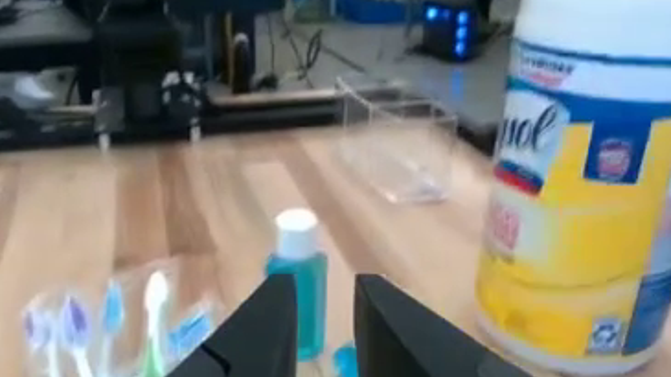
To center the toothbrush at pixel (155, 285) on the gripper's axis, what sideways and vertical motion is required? 3.1in left; 4.6in down
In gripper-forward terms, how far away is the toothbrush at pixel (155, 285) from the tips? 8.3in
